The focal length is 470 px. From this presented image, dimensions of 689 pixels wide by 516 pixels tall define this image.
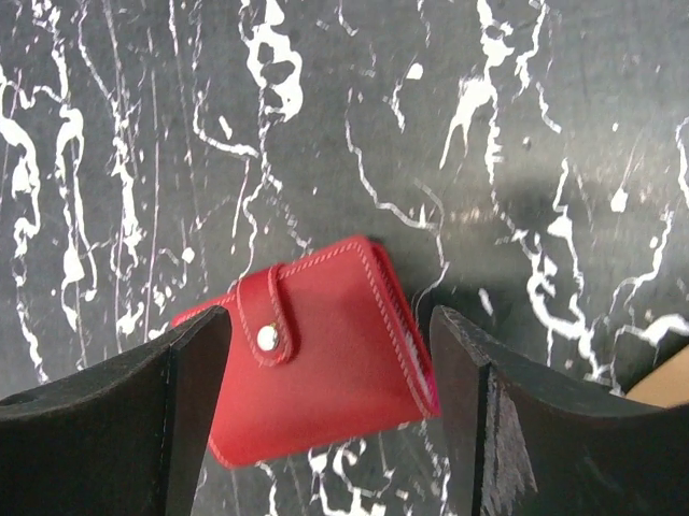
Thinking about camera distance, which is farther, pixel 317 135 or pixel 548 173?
pixel 317 135

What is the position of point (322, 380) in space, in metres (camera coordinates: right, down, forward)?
(-0.009, 0.049, 0.187)

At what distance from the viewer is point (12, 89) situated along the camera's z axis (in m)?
0.267

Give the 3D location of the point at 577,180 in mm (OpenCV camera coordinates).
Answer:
(85, -28, 167)

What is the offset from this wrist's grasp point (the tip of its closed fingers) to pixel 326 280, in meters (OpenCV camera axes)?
(-0.001, -0.010, 0.034)

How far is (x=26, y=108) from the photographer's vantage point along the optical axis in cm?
26.4

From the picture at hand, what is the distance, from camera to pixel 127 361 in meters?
0.097

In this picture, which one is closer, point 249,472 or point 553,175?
point 553,175

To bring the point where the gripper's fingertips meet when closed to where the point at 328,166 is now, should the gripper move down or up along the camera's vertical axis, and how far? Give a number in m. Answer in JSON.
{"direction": "up", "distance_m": 0.059}

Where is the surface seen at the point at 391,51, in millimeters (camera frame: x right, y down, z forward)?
(19, -83, 188)

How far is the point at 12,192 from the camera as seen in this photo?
0.898ft

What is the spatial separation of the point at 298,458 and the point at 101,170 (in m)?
0.179

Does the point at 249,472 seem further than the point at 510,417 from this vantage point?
Yes

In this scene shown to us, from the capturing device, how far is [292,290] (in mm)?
189

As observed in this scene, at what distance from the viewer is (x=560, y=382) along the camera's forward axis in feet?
0.273

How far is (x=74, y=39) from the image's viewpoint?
0.247 meters

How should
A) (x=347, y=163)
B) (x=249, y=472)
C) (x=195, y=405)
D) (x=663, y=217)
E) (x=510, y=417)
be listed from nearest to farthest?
(x=510, y=417) < (x=195, y=405) < (x=663, y=217) < (x=347, y=163) < (x=249, y=472)

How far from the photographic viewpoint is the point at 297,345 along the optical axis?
190 mm

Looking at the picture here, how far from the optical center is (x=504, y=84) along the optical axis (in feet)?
0.570

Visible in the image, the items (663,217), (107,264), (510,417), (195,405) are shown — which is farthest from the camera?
(107,264)

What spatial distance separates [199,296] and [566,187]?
171mm

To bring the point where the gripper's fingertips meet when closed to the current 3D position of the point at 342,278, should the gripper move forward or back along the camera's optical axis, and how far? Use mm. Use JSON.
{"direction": "forward", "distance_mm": 32}

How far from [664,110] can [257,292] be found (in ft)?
0.533

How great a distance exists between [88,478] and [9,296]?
0.269 metres

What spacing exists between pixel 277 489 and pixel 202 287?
0.343ft

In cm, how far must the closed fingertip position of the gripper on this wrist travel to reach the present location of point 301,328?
4.2
